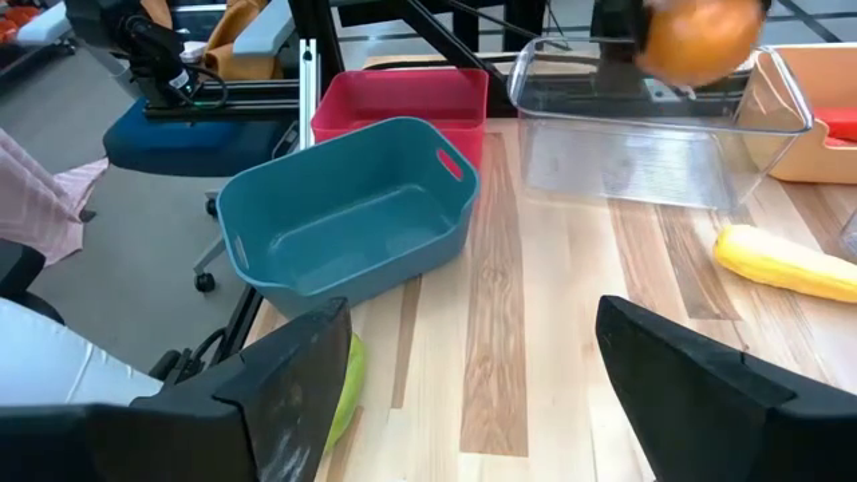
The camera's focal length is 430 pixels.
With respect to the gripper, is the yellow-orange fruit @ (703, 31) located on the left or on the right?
Right, judging by the image.
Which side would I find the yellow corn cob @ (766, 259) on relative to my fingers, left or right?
For the yellow corn cob @ (766, 259), it's right.
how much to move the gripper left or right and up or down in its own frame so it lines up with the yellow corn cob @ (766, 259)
Shift 25.4cm right and 7.5cm down.
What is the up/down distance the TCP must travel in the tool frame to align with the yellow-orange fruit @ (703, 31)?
Around 8.2cm up, I think.
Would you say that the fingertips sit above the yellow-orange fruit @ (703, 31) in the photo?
No.
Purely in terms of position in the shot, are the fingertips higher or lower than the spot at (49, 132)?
In the shot, the fingertips appear lower than the spot at (49, 132).
